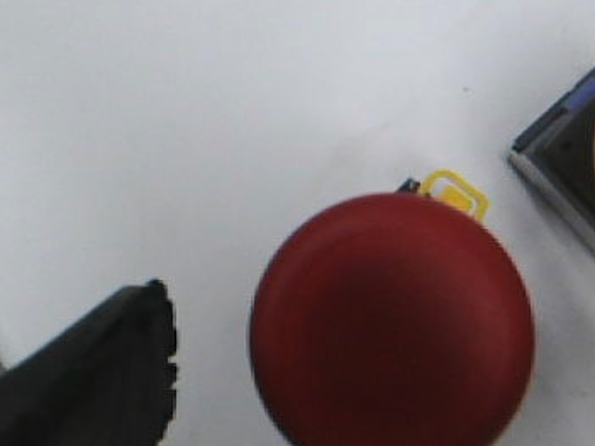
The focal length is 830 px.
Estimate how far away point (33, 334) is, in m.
0.183
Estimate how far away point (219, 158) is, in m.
0.186
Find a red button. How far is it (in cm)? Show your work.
Position in the image: (390, 321)
Edges: (251, 339), (533, 339)
Size in pixels = 533 - 251 = 282 px
Actual size: about 3.7 cm
Distance = focal length * actual size / size in pixels = 830 * 3.7 / 282 = 10.9 cm
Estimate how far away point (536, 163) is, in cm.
15.9
